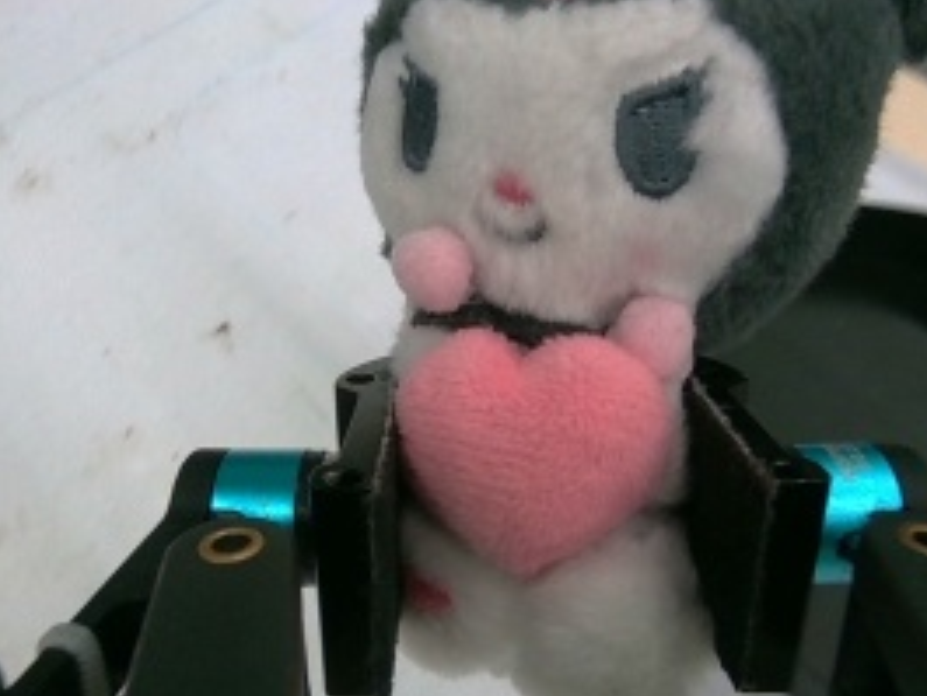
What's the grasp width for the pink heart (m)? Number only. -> 0.028
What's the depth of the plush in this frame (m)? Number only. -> 0.085
